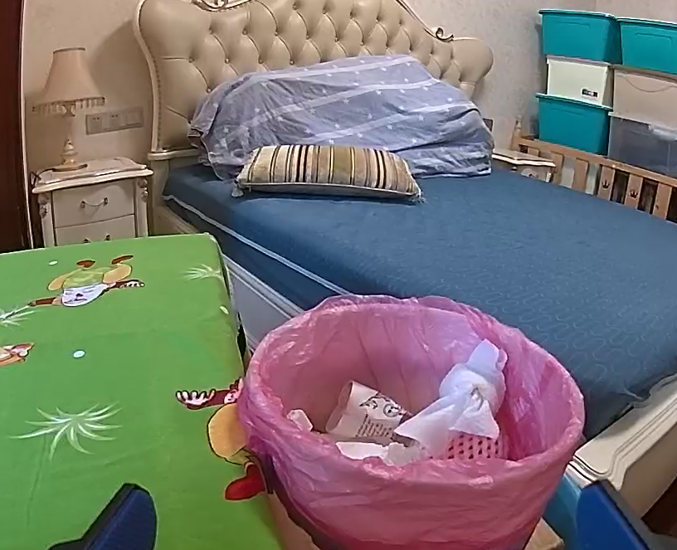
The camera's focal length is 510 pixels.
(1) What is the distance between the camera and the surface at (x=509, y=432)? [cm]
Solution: Approximately 38.4 centimetres.
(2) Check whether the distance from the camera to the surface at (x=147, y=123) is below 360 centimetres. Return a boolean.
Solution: true
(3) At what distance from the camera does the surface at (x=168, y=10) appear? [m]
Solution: 1.899 metres, roughly.
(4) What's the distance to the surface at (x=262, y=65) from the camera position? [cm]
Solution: I'd say 220.9 centimetres.
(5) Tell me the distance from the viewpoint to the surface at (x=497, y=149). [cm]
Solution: Approximately 329.8 centimetres.
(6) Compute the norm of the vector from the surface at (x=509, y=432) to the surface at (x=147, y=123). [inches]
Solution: I'd say 84.7 inches.
